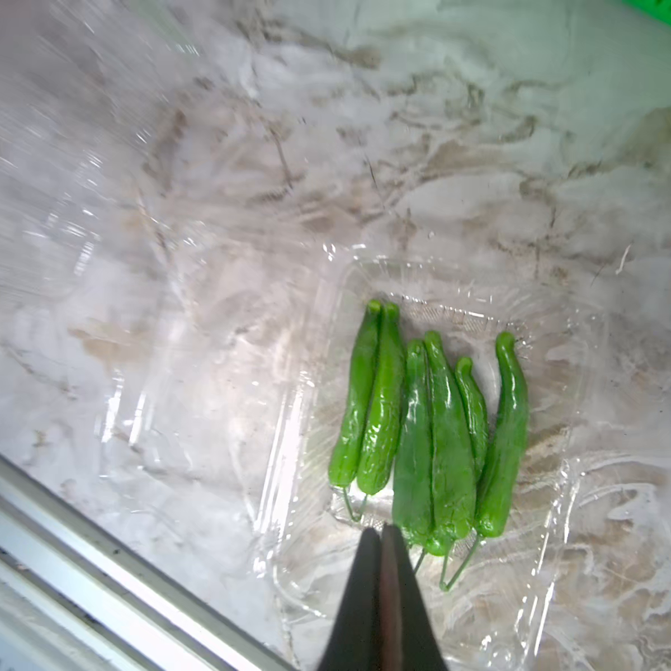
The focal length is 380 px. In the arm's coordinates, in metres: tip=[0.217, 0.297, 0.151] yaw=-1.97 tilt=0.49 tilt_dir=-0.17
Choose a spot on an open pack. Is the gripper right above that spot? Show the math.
Open pack: at (567, 372)
Going straight down, the gripper lands at: (407, 438)
Offset right in the picture ≈ 0.092 m
Offset up in the picture ≈ 0.032 m
Picture right, in the arm's axes = (cos(yaw), sin(yaw)) = (cos(-1.97), sin(-1.97)) = (-0.389, -0.921)
Picture up, in the arm's axes = (-sin(yaw), cos(yaw)) = (0.921, -0.389)
Move = offset right * picture right + offset up * picture up = 0.092 * (-0.389, -0.921) + 0.032 * (0.921, -0.389) = (-0.006, -0.097) m
Goal = tip + move = (0.217, 0.297) + (-0.006, -0.097) = (0.211, 0.200) m
Length of the move = sqrt((-0.006)^2 + (-0.097)^2) = 0.097 m
Lined up (within 0.02 m)? 0.097 >= 0.02, so no
